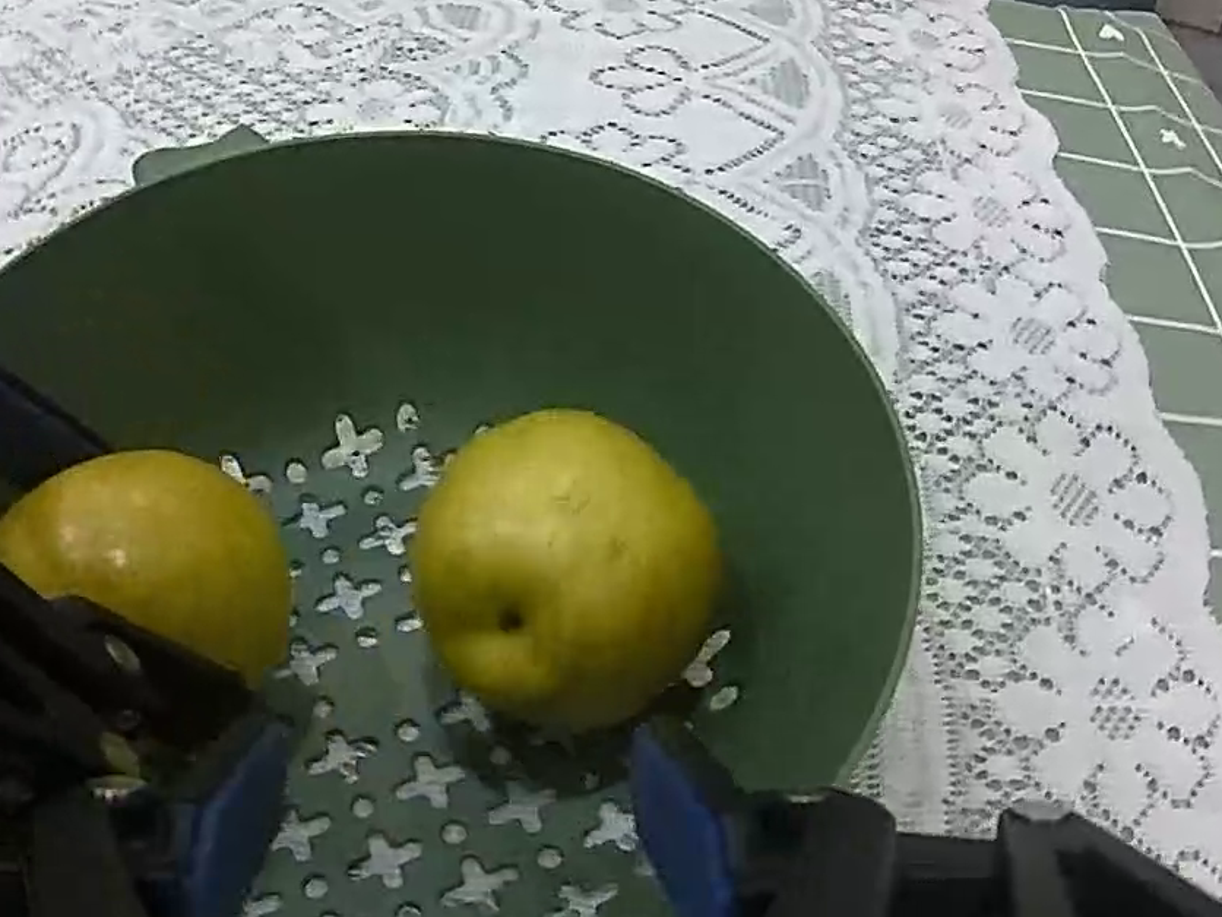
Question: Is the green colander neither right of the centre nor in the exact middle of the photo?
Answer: yes

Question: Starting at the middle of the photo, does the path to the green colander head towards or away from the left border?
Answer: towards

